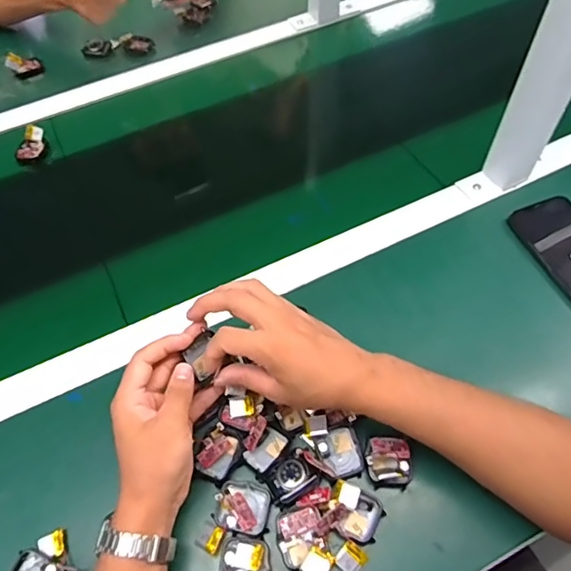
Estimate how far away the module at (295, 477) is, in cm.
42.2
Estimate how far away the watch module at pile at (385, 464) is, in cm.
42.7
